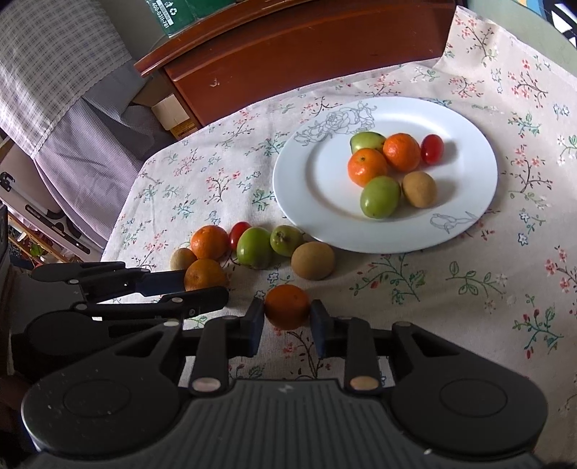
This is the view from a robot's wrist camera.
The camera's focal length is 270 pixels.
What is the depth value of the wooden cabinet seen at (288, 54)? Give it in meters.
0.300m.
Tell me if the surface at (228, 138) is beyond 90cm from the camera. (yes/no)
No.
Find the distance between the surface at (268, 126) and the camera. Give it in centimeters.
33.3cm.
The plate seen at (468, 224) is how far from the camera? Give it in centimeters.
15.0cm.
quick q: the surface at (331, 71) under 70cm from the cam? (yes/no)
Yes.
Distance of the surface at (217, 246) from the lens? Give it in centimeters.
22.4cm.
